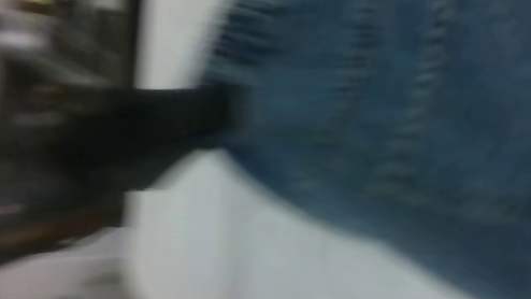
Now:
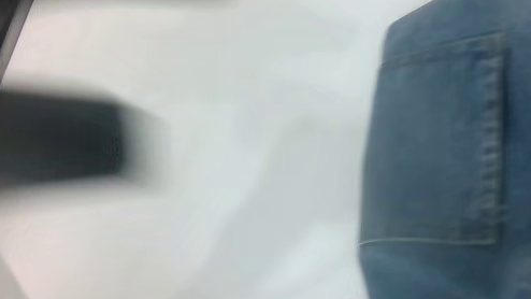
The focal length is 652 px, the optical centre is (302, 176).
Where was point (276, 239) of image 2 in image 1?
[384, 290]
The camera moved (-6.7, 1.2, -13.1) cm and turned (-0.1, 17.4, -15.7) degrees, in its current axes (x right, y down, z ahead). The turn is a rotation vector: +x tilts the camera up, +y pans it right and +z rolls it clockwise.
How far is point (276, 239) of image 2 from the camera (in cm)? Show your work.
Same point in image 1: (384, 290)
Lens distortion: small
Without the rotation = (384, 290) rotated by (0.1, -17.4, 15.7) degrees = (152, 281)
Shift in x = 152 − 276 = -124 px
Pixels from centre = 152 − 302 = -150 px
Depth = (focal length × move right − pixels from centre × move ahead) ÷ shift = (652 × (-6.7) − (-150) × (-13.1)) ÷ (-124) = (-4368.4 − 1965) ÷ (-124) = -6333.4 ÷ (-124) = 51.1 cm
